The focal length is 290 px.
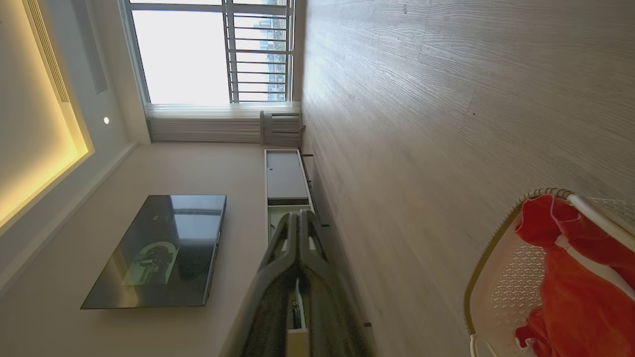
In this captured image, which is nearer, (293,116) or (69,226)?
(69,226)

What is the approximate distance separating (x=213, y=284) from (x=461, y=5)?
77.64 inches

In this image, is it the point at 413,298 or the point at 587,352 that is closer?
the point at 587,352

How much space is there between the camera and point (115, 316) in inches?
65.10

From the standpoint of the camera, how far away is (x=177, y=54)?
3.48m

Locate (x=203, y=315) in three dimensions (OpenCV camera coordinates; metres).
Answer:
(-0.698, 0.841, 1.702)

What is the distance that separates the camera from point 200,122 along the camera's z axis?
369.4cm

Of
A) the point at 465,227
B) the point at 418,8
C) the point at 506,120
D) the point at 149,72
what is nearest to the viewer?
the point at 506,120

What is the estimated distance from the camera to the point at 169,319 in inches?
65.59

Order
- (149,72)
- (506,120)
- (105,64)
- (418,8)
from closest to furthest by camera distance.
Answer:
(506,120)
(418,8)
(105,64)
(149,72)

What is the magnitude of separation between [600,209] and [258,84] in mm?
3961

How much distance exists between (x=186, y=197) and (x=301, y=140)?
174.3 cm

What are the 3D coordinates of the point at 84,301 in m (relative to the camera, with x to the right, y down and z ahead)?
(-1.505, 0.798, 1.714)

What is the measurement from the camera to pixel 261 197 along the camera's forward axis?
9.270 ft

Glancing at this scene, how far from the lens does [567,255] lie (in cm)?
38.5

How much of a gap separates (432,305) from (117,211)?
2740mm

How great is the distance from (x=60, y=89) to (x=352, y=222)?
302.5 centimetres

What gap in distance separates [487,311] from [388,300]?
0.84 meters

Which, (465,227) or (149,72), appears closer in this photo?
(465,227)

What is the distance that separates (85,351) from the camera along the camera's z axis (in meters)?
1.46

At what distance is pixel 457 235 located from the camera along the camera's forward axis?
0.78 m

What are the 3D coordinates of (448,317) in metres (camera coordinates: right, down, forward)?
(0.367, 0.392, 0.831)

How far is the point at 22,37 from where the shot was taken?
222.6 cm
